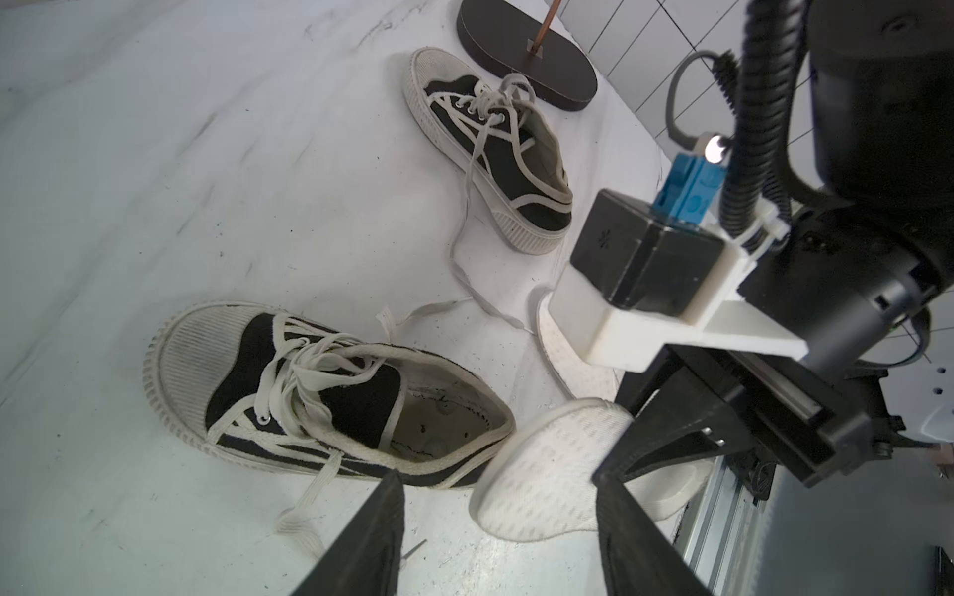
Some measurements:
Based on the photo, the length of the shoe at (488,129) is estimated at 23.0 cm.
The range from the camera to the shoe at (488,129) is 30.3 cm.
